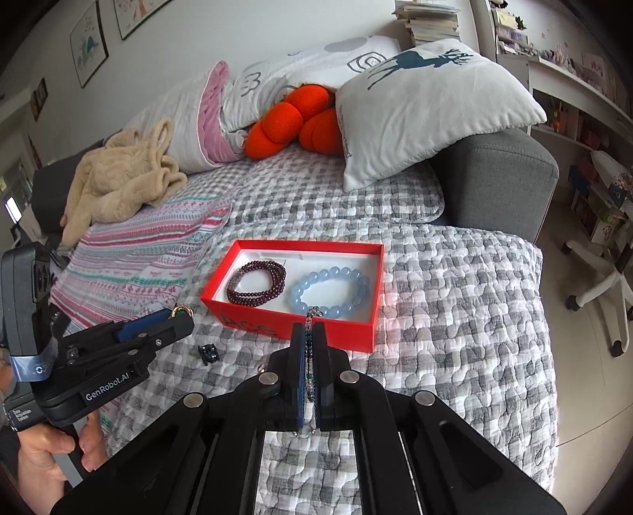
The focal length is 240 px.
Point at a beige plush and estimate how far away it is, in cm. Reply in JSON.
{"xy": [122, 176], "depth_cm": 75.9}
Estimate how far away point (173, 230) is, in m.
0.578
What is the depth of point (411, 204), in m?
0.390
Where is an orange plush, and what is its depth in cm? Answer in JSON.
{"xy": [306, 115], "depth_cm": 61.5}
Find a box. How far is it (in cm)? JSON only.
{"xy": [273, 319], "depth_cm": 22.0}
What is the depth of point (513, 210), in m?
0.281
